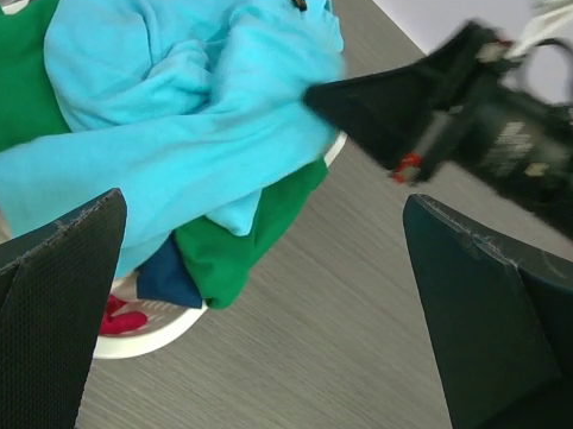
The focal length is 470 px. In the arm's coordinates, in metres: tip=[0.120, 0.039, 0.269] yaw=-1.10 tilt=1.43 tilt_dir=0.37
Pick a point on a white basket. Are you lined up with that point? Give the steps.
White basket: pixel (171, 321)
Spot straight below the gripper: (72, 322)
Error right in the image ≈ 0.042 m
Error up in the image ≈ -0.008 m
Image right, in the arm's axes = (cos(yaw), sin(yaw)) = (cos(-1.10), sin(-1.10)) = (0.454, -0.891)
Image up, in the arm's axes = (-sin(yaw), cos(yaw)) = (0.891, 0.454)
Move = error right × image right + error up × image up = 0.042 × (0.454, -0.891) + (-0.008) × (0.891, 0.454) = (0.012, -0.041) m
Target = tip + move = (0.120, 0.039) + (0.012, -0.041) = (0.132, -0.002) m
Length of the move = √(0.012² + (-0.041)²) = 0.043 m
Lined up (within 0.02 m)? 0.043 ≥ 0.02, so no
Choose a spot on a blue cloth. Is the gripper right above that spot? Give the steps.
Blue cloth: pixel (184, 60)
Spot straight below the gripper: (72, 322)
Error right in the image ≈ 0.005 m
Error up in the image ≈ 0.135 m
Image right, in the arm's axes = (cos(yaw), sin(yaw)) = (cos(-1.10), sin(-1.10)) = (0.454, -0.891)
Image up, in the arm's axes = (-sin(yaw), cos(yaw)) = (0.891, 0.454)
Move = error right × image right + error up × image up = 0.005 × (0.454, -0.891) + 0.135 × (0.891, 0.454) = (0.123, 0.057) m
Target = tip + move = (0.120, 0.039) + (0.123, 0.057) = (0.243, 0.096) m
Length of the move = √(0.123² + 0.057²) = 0.136 m
Lined up (within 0.02 m)? 0.136 ≥ 0.02, so no
